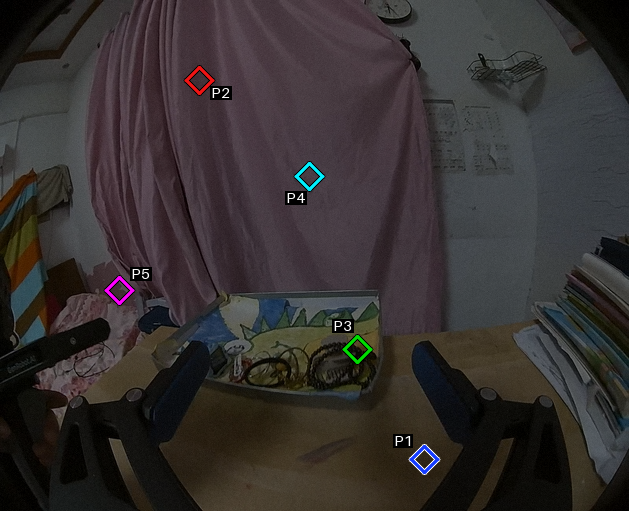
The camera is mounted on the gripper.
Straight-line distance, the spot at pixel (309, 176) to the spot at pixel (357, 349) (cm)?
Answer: Estimated: 69.1 cm.
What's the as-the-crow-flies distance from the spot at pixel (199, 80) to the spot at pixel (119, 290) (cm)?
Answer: Looks like 165.0 cm.
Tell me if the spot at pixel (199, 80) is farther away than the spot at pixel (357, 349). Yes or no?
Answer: Yes
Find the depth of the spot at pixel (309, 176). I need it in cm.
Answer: That's 80.3 cm.
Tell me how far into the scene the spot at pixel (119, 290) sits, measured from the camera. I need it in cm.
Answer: Estimated at 150.5 cm.
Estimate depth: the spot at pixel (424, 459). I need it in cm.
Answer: Roughly 15.8 cm from the viewpoint.
